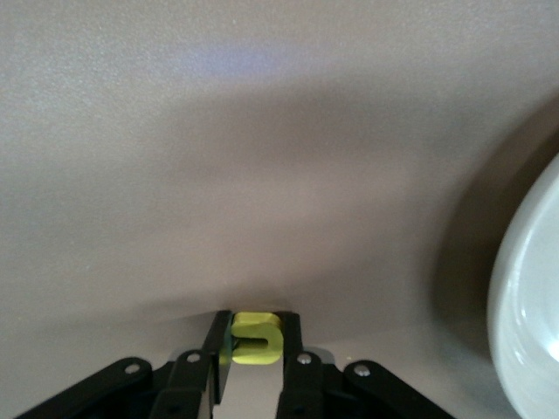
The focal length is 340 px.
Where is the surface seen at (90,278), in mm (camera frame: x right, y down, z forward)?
(-84, 29, 147)

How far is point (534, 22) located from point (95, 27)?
15.9cm

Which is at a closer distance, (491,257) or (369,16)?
(369,16)

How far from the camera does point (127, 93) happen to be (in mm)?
125

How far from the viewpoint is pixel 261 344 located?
0.15 metres

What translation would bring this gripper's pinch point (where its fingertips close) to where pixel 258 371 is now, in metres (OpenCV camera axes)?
(0.000, 0.020, 0.003)

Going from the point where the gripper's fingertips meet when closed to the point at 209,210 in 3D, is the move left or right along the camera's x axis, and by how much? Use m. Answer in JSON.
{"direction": "left", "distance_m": 0.019}

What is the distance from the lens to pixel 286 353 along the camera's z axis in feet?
0.40

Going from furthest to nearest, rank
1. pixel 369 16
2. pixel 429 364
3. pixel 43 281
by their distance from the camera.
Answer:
1. pixel 429 364
2. pixel 43 281
3. pixel 369 16

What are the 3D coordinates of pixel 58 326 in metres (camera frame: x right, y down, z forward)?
(-0.102, 0.053, 0.153)

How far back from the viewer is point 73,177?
0.13 metres

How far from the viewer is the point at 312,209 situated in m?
0.14

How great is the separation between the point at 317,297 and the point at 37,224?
12.4cm

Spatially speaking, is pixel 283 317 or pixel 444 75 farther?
pixel 283 317

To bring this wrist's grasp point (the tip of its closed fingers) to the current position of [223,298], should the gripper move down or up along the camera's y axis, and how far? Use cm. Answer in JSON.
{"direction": "up", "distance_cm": 2.0}

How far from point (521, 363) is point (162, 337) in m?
0.17

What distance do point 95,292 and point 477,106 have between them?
0.18 meters

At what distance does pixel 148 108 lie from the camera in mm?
127

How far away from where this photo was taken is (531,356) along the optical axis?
15.8 cm

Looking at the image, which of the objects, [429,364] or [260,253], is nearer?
[260,253]

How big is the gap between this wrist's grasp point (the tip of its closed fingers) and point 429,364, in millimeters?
88

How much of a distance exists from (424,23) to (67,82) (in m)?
0.13

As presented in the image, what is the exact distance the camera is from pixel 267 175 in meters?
0.14

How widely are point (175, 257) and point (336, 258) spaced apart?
0.232ft

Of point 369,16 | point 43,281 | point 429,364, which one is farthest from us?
point 429,364

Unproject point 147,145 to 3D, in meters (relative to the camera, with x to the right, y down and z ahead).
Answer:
(-0.052, -0.026, 0.131)

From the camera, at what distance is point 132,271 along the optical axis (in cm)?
14.7
